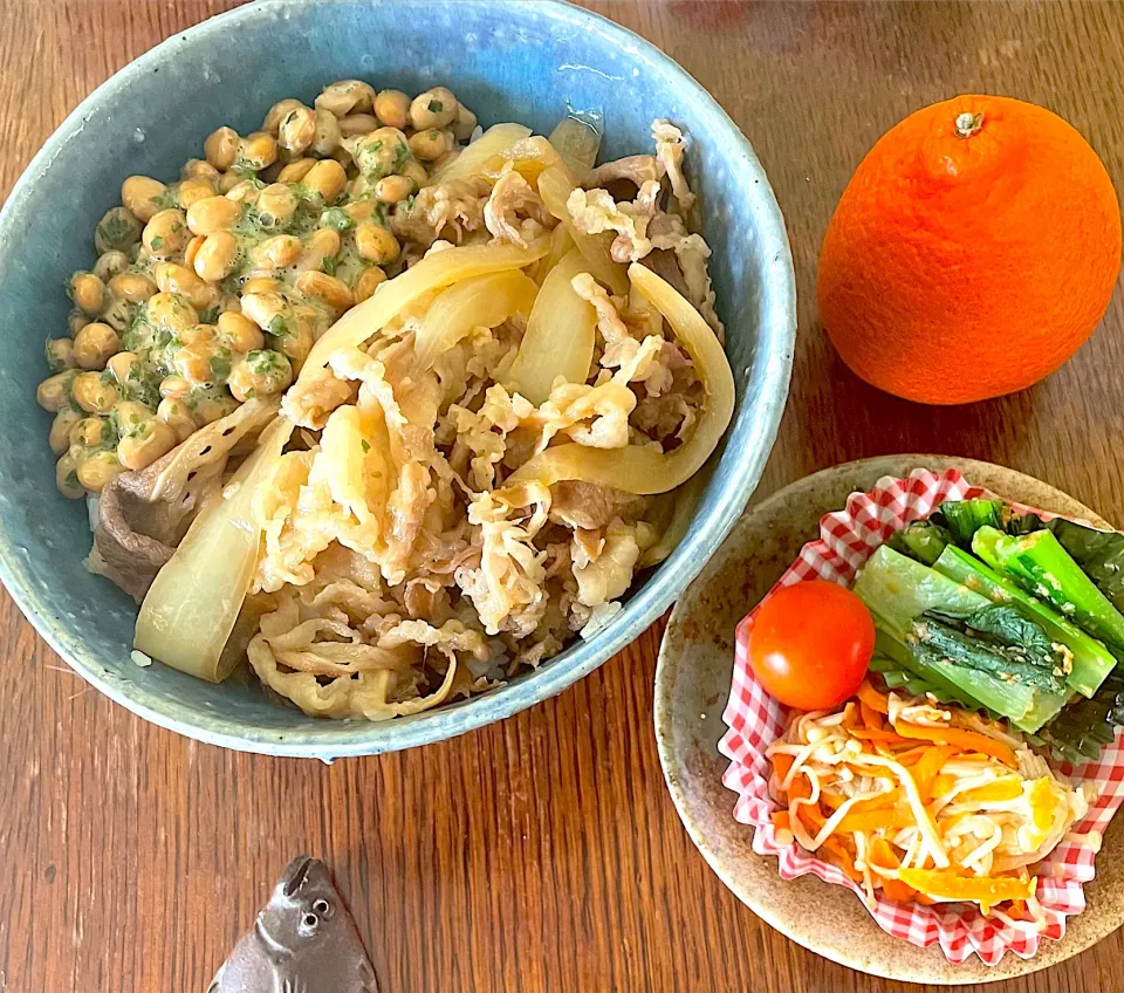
**Question:** What's the minimum gripper opening that fits around the cherry tomato? Report lengths in centimeters. Round it. Say it as you would aloud.
**Answer:** three centimetres

**Question:** Not the length, the width: how wide is the sliced onion seen at (211, 574)? Report lengths in centimeters. Round it. Say it as you would aloud.
**Answer:** two centimetres

**Question:** Distance of the cherry tomato from the lens? Report lengths in centimeters. Round it. Say it as you would aloud.
**Answer:** thirty-six centimetres

